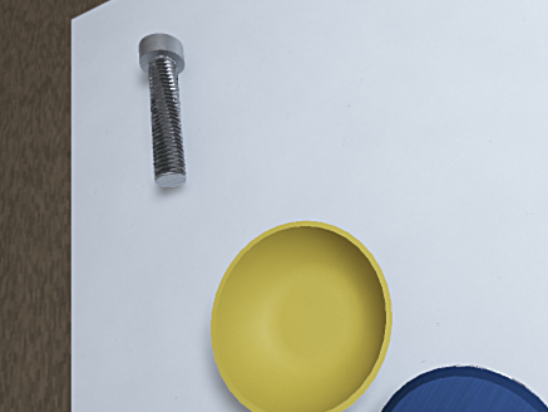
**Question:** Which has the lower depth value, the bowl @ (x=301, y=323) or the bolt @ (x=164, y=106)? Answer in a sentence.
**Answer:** Of the two, the bowl @ (x=301, y=323) and the bolt @ (x=164, y=106), the one nearest the camera is the bowl.

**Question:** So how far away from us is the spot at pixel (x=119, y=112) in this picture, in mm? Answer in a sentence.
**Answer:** The distance from the camera to the spot at pixel (x=119, y=112) is 378 millimeters.

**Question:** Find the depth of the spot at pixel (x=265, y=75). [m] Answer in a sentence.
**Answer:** From where the picture was taken, the spot at pixel (x=265, y=75) is about 0.327 meters away.

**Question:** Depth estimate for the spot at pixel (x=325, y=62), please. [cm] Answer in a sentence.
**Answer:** Measured from the camera, the spot at pixel (x=325, y=62) is 30.9 centimeters away.

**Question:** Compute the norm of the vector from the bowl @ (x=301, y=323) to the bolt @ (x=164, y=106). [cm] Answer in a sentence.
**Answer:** Taking depth into account, the bowl @ (x=301, y=323) and the bolt @ (x=164, y=106) are 17.1 centimeters apart.

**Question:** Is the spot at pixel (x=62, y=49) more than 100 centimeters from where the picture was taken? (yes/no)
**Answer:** Yes.

